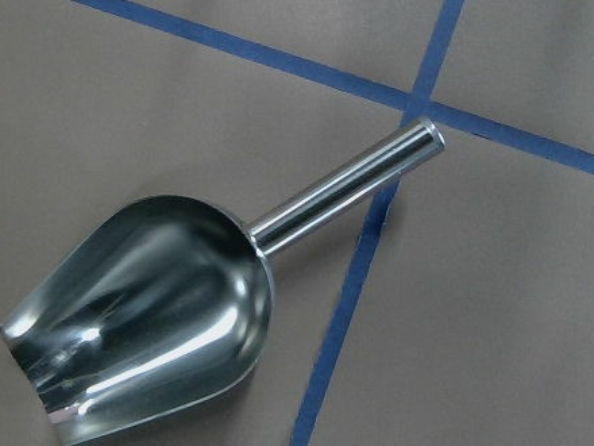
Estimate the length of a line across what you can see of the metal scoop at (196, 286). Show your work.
True size ≈ 23.9 cm
Edges: (31, 382), (443, 143)
Size in the image = √((443 − 31)² + (382 − 143)²) = 476 px
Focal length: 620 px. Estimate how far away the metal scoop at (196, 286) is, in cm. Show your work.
Distance = focal length × true size ÷ size in the image = 620 × 23.9 ÷ 476 = 31.1 cm
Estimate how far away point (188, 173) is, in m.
0.335
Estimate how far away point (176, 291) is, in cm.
31.1
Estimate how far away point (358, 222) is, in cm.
32.7
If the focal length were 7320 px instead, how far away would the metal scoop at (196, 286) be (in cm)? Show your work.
Distance = focal length × true size ÷ size in the image = 7320 × 23.9 ÷ 476 = 367.5 cm
